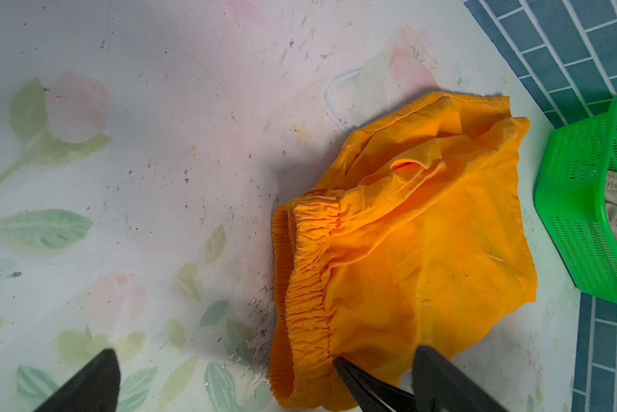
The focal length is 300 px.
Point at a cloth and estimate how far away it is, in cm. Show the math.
Pixel: (404, 262)
Endpoints: (403, 108), (403, 373)
Size in the image = 373 - 108 = 265 px
Physical size: about 27.4 cm
Distance from the camera = focal length * physical size / size in the image = 300 * 27.4 / 265 = 31.0 cm
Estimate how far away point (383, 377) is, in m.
0.259
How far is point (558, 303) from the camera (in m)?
0.639
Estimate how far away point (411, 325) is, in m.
0.284
